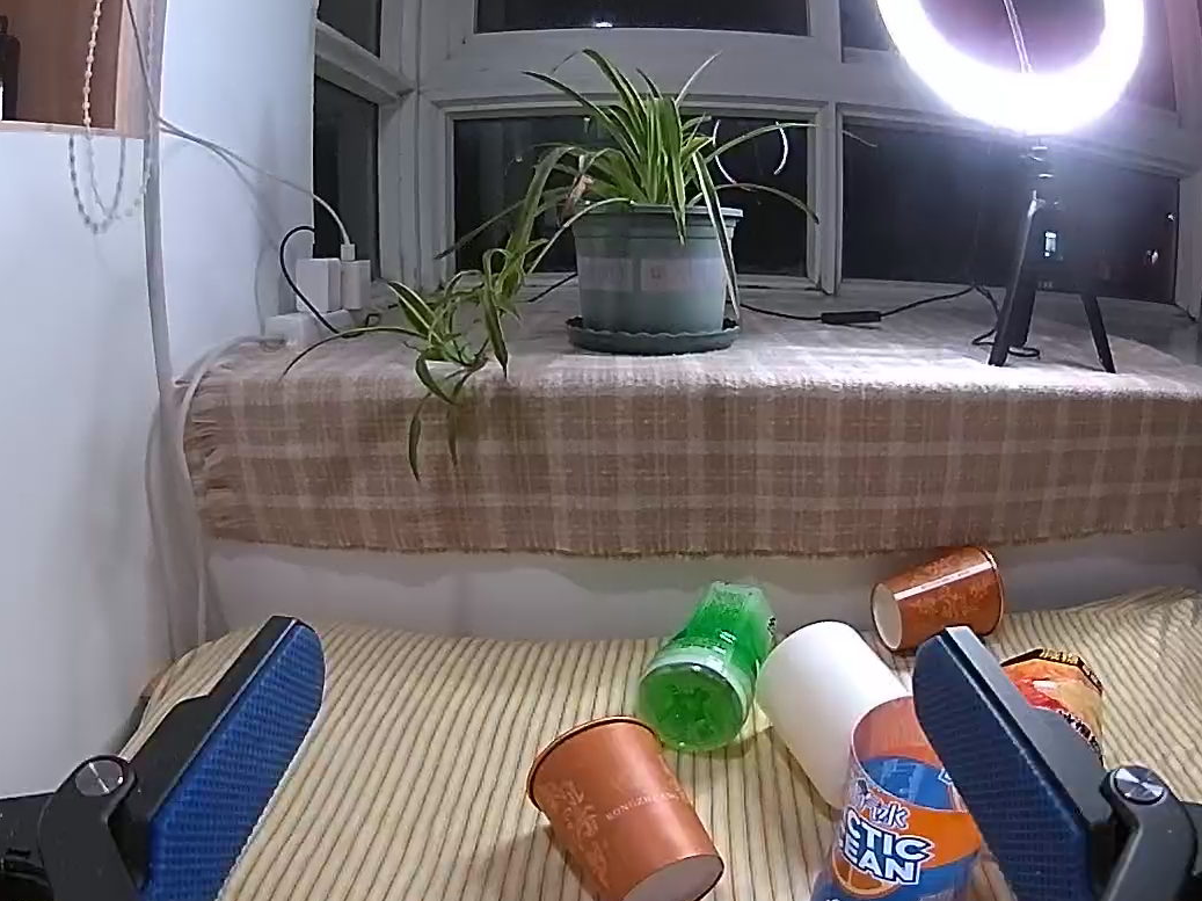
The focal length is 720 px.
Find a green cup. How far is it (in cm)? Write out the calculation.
Location: (708, 669)
Edges: (663, 643), (755, 689)
Apparent size = √((755 - 663)² + (689 - 643)²) = 103 px
True size ≈ 5.9 cm
Distance from the camera = focal length · true size / apparent size = 720 · 5.9 / 103 = 41.2 cm
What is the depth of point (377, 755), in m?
0.380
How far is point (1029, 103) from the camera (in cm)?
50.3
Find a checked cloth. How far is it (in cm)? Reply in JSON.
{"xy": [703, 448], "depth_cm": 49.4}
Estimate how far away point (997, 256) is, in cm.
122.2
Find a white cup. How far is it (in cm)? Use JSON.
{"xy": [830, 704], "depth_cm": 34.1}
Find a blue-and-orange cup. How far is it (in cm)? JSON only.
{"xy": [894, 864], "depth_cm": 20.2}
